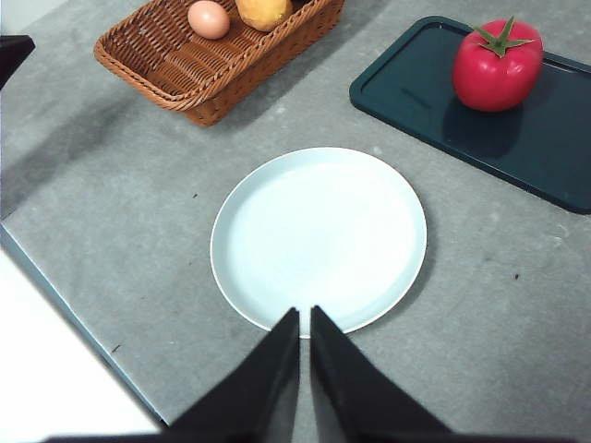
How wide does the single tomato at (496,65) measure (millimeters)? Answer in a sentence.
The estimated width of the single tomato at (496,65) is 72 mm.
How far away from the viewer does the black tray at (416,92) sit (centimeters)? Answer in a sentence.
The estimated depth of the black tray at (416,92) from the camera is 44.0 cm.
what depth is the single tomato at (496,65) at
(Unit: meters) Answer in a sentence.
The single tomato at (496,65) has a depth from the camera of 0.358 m.
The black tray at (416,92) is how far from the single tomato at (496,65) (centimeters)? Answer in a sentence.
The single tomato at (496,65) and the black tray at (416,92) are 9.4 cm apart.
